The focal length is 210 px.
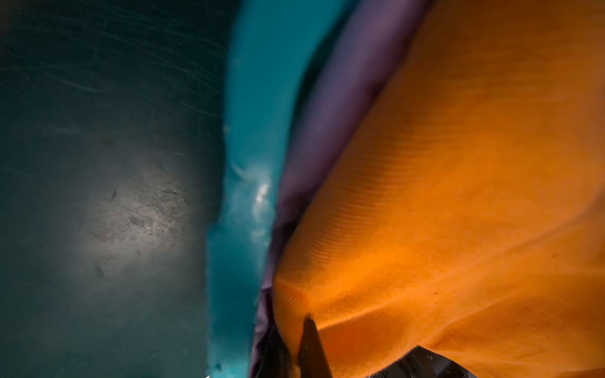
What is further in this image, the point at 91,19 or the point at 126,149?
the point at 126,149

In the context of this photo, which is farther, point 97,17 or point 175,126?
point 175,126

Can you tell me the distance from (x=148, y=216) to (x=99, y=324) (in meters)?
0.101

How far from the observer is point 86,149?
0.360ft

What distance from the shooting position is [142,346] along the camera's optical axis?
196 millimetres

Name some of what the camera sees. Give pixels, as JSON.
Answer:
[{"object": "lilac pants", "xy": [326, 131]}]

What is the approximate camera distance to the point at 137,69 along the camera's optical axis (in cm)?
10.4

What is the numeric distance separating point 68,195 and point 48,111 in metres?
0.042

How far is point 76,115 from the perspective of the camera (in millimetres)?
102

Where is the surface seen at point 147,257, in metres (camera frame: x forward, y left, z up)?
(0.156, 0.112, -0.044)

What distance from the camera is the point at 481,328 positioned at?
0.453 feet

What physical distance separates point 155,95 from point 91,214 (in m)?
0.078

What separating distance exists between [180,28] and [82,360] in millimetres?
247

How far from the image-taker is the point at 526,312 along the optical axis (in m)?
0.126

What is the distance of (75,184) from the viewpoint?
11.5cm

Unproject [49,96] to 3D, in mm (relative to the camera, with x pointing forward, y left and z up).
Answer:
(96, 114, 42)

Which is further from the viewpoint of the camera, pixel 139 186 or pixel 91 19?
pixel 139 186

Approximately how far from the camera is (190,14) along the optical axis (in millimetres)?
103
